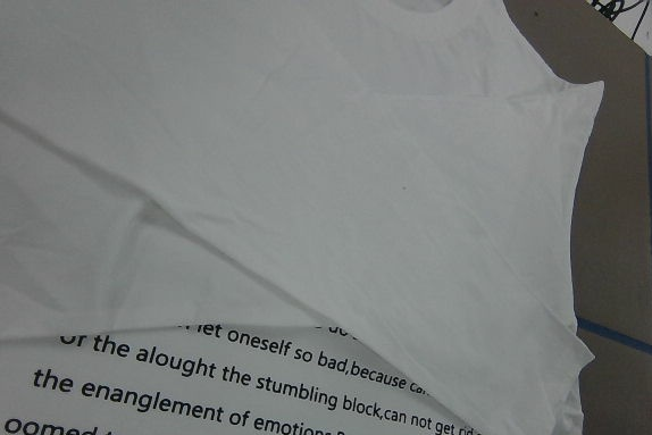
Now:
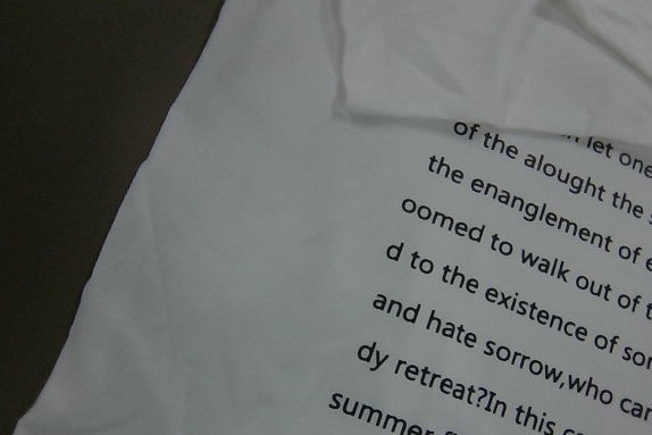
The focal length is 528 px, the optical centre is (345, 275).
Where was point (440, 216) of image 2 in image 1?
[49, 428]
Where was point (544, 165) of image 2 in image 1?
[157, 356]
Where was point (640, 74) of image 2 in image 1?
[241, 261]
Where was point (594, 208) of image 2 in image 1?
[205, 385]
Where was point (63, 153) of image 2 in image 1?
out of view
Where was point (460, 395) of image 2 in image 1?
out of view
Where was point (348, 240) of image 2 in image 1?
out of view
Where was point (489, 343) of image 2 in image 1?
out of view
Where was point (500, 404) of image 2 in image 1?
out of view
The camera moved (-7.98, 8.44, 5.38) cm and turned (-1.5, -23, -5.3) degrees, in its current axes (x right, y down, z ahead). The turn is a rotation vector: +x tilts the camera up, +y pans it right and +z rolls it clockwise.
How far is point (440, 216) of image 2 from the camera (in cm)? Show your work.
Same point in image 1: (49, 428)
Lens distortion: small
Without the rotation = (49, 428) rotated by (1.5, 23, 5.3) degrees = (278, 380)
Disparity in y = 380 - 216 = 164 px
Pixels from centre = 380 - 275 = 105 px
Depth = (focal length * move down - pixels from centre * move ahead) / disparity = (528 * 8.44 - 105 * 5.38) / 164 = (4456.32 - 564.9) / 164 = 3891.42 / 164 = 23.7 cm
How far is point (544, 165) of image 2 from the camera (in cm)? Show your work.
Same point in image 1: (157, 356)
Lens distortion: small
Without the rotation = (157, 356) rotated by (1.5, 23, 5.3) degrees = (371, 330)
Disparity in x = 371 - 544 = -173 px
Pixels from centre = 371 - 345 = 26 px
Depth = (focal length * move right - pixels from centre * move ahead) / disparity = (528 * (-7.98) - 26 * 5.38) / (-173) = (-4213.44 - 139.88) / (-173) = -4353.32 / (-173) = 25.2 cm
